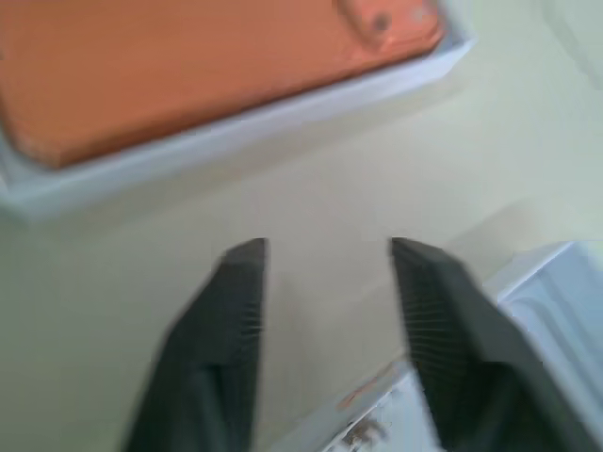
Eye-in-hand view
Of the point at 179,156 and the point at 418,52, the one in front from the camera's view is the point at 179,156.
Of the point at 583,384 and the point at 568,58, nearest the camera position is the point at 583,384.
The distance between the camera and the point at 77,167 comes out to 0.104 meters.
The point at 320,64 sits 0.132 meters from the camera.
